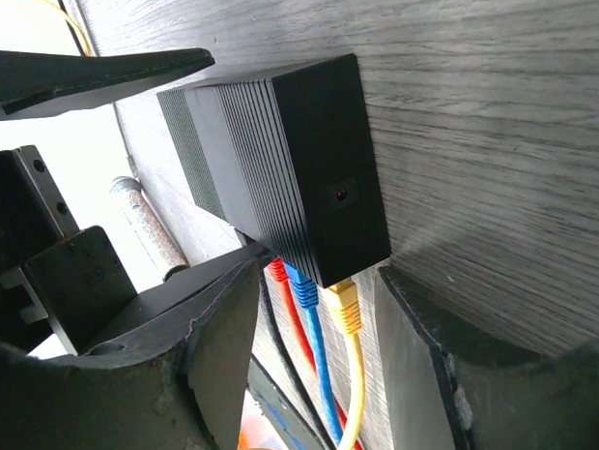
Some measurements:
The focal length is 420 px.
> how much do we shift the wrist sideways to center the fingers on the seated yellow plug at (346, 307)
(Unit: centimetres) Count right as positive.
1.2
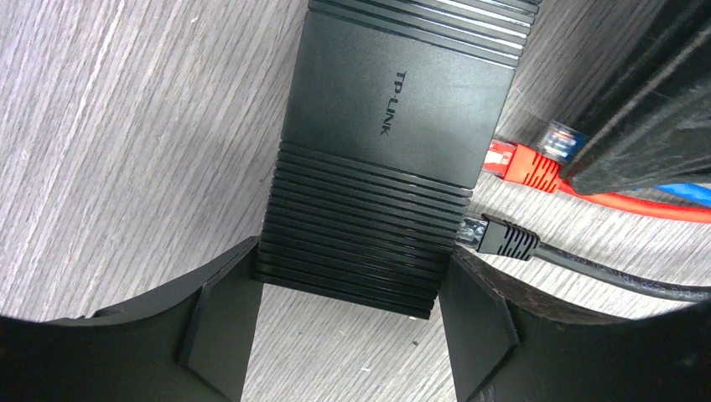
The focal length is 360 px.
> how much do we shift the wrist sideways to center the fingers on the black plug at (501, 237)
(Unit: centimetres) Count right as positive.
5.7
